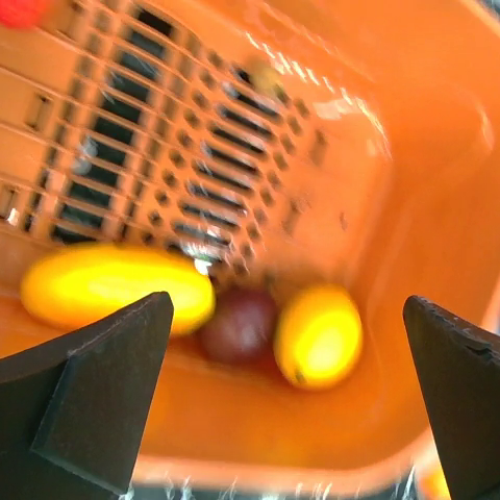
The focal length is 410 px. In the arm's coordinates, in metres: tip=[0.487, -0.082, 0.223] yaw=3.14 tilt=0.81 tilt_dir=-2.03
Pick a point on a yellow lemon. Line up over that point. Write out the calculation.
Yellow lemon: pixel (318, 335)
Going straight down, the gripper lands at: (188, 241)
Gap right in the image ≈ 0.079 m
Gap up in the image ≈ -0.065 m
Image right, in the arm's axes = (cos(yaw), sin(yaw)) = (cos(3.14), sin(3.14)) = (-1.000, 0.002)
Image up, in the arm's axes = (-sin(yaw), cos(yaw)) = (-0.002, -1.000)
Move = gap right × image right + gap up × image up = 0.079 × (-1.000, 0.002) + (-0.065) × (-0.002, -1.000) = (-0.079, 0.065) m
Target = tip + move = (0.487, -0.082) + (-0.079, 0.065) = (0.408, -0.017) m
Distance to move = √((-0.079)² + 0.065²) = 0.102 m
Lined up to begin with (within 0.02 m)? 0.102 ≥ 0.02, so no
